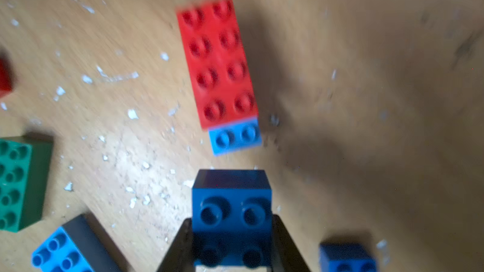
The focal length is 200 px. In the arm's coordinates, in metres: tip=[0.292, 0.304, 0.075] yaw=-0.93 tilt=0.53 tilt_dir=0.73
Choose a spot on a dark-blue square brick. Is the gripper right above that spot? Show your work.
Dark-blue square brick: pixel (232, 209)
Spot straight below the gripper: (223, 229)
Error right in the image ≈ 0.004 m
Error up in the image ≈ 0.013 m
Image right, in the arm's axes = (cos(yaw), sin(yaw)) = (cos(-0.93), sin(-0.93)) = (0.598, -0.802)
Image up, in the arm's axes = (-sin(yaw), cos(yaw)) = (0.802, 0.598)
Move = error right · image right + error up · image up = 0.004 · (0.598, -0.802) + 0.013 · (0.802, 0.598) = (0.013, 0.005) m
Goal = tip + move = (0.292, 0.304) + (0.013, 0.005) = (0.305, 0.309) m
Length of the move = √(0.013² + 0.005²) = 0.014 m
Lined up (within 0.02 m)? 0.014 < 0.02, so yes
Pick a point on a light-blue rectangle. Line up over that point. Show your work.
Light-blue rectangle: pixel (74, 259)
Spot straight below the gripper: (223, 229)
Error right in the image ≈ -0.113 m
Error up in the image ≈ -0.048 m
Image right, in the arm's axes = (cos(yaw), sin(yaw)) = (cos(-0.93), sin(-0.93)) = (0.598, -0.802)
Image up, in the arm's axes = (-sin(yaw), cos(yaw)) = (0.802, 0.598)
Move = error right · image right + error up · image up = -0.113 · (0.598, -0.802) + (-0.048) · (0.802, 0.598) = (-0.106, 0.062) m
Goal = tip + move = (0.292, 0.304) + (-0.106, 0.062) = (0.186, 0.366) m
Length of the move = √((-0.106)² + 0.062²) = 0.123 m
Lined up before the move (within 0.02 m)? 0.123 ≥ 0.02, so no
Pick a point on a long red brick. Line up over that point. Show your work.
Long red brick: pixel (218, 62)
Spot straight below the gripper: (223, 229)
Error right in the image ≈ -0.004 m
Error up in the image ≈ 0.077 m
Image right, in the arm's axes = (cos(yaw), sin(yaw)) = (cos(-0.93), sin(-0.93)) = (0.598, -0.802)
Image up, in the arm's axes = (-sin(yaw), cos(yaw)) = (0.802, 0.598)
Move = error right · image right + error up · image up = -0.004 · (0.598, -0.802) + 0.077 · (0.802, 0.598) = (0.059, 0.049) m
Goal = tip + move = (0.292, 0.304) + (0.059, 0.049) = (0.351, 0.353) m
Length of the move = √(0.059² + 0.049²) = 0.077 m
Lined up before the move (within 0.02 m)? 0.077 ≥ 0.02, so no
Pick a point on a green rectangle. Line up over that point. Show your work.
Green rectangle: pixel (14, 184)
Spot straight below the gripper: (223, 229)
Error right in the image ≈ -0.167 m
Error up in the image ≈ 0.001 m
Image right, in the arm's axes = (cos(yaw), sin(yaw)) = (cos(-0.93), sin(-0.93)) = (0.598, -0.802)
Image up, in the arm's axes = (-sin(yaw), cos(yaw)) = (0.802, 0.598)
Move = error right · image right + error up · image up = -0.167 · (0.598, -0.802) + 0.001 · (0.802, 0.598) = (-0.099, 0.135) m
Goal = tip + move = (0.292, 0.304) + (-0.099, 0.135) = (0.193, 0.439) m
Length of the move = √((-0.099)² + 0.135²) = 0.167 m
Lined up before the move (within 0.02 m)? 0.167 ≥ 0.02, so no
